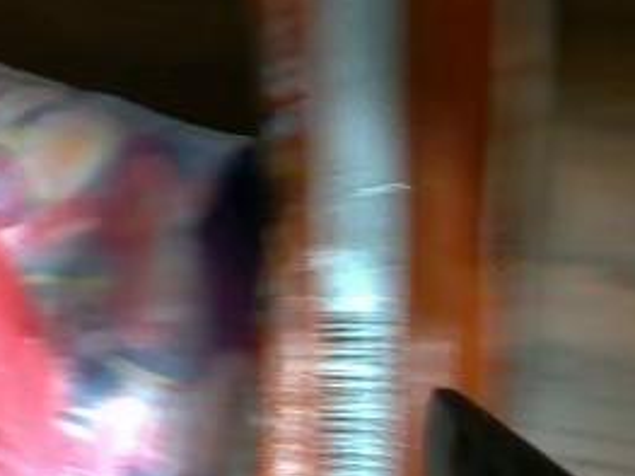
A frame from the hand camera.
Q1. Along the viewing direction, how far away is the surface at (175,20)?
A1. ~142mm

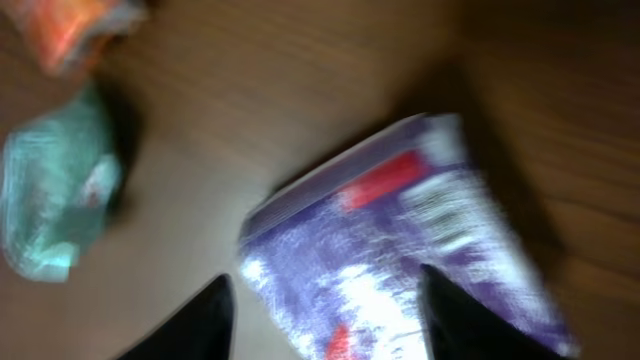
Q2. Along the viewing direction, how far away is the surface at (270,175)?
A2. ~208mm

